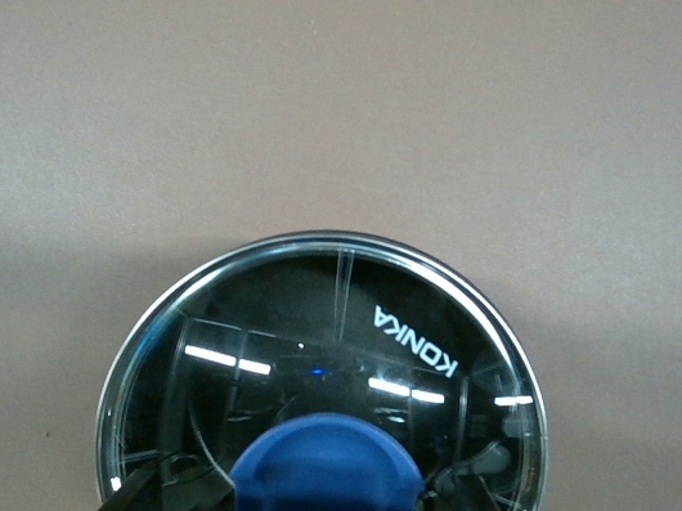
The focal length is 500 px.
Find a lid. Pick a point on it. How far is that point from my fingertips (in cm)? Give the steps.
Where the fingertips would meet: pixel (308, 503), depth ≈ 16.4 cm
Lid: pixel (351, 327), depth ≈ 19.1 cm
Ahead = object depth − fingertip depth = 19.1 − 16.4 = 2.7 cm
Right of the fingertips ≈ 1.5 cm
Down from the fingertips ≈ -5.7 cm
Total distance = √(ahead² + right² + down²) = √(2.7² + 1.5² + (-5.7)²) = 6.5 cm
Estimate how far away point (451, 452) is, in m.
0.19
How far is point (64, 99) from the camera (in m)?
0.26
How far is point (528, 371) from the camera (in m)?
0.18
